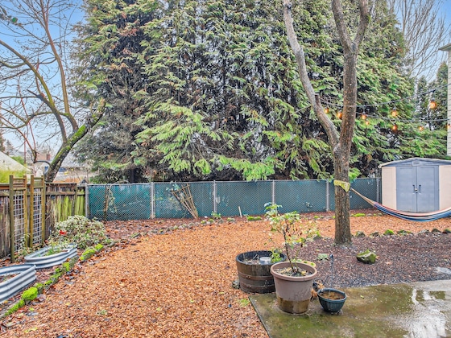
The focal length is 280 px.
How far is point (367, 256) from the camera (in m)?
3.836
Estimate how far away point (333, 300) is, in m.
2.517
